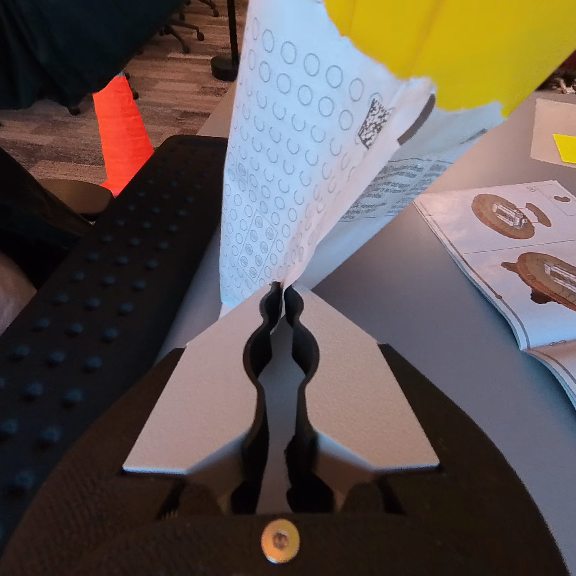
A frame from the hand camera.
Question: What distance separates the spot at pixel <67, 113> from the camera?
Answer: 209.1 cm

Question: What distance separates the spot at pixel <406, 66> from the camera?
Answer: 8.7 cm

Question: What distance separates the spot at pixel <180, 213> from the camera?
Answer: 29.5 cm

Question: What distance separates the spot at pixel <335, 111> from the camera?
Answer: 9.7 cm

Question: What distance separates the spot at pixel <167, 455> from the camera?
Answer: 6.4 cm

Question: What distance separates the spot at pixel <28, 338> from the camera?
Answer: 20.1 cm

